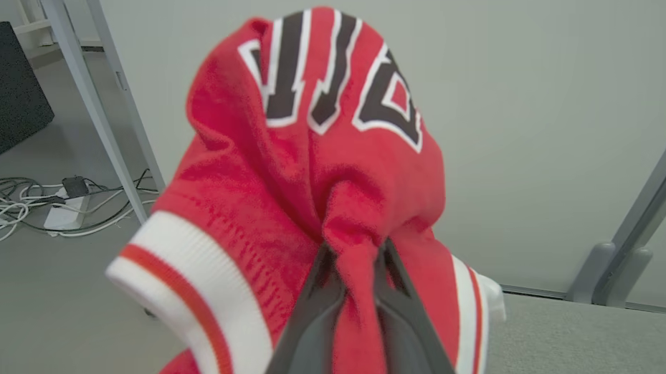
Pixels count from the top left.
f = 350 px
<question>Depth estimate for the surface at (665, 87), please. Round it. Reply in plain English.</question>
<answer>Somewhere near 48cm.</answer>
<question>the depth at the surface at (57, 149)? Round it. Reply in plain English.</question>
<answer>166cm, roughly.</answer>
<question>Which of these is closer to the viewer: the surface at (554, 197) or the floor at pixel (14, 303)? Reply in plain English.</question>
<answer>That would be the surface at (554, 197).</answer>
<question>please estimate depth for the surface at (6, 120)
Round it. Reply in plain English.</question>
<answer>Somewhere near 164cm.</answer>
<question>So how far away from us is the surface at (32, 294) in this picture? Round it. Reply in plain English.</question>
<answer>The camera is 94cm from the surface at (32, 294).</answer>
